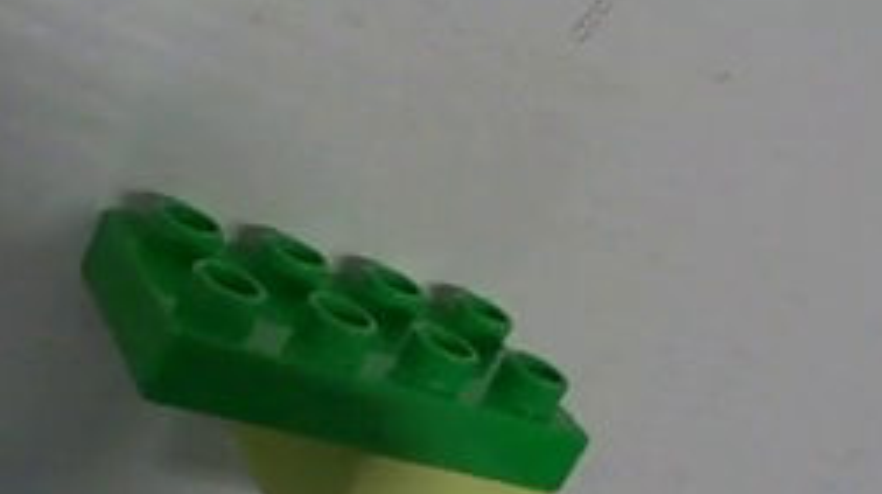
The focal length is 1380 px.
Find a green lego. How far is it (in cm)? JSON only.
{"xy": [239, 327], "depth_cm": 15.8}
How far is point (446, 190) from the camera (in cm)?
19.1
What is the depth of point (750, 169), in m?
0.209
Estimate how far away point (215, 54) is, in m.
0.168
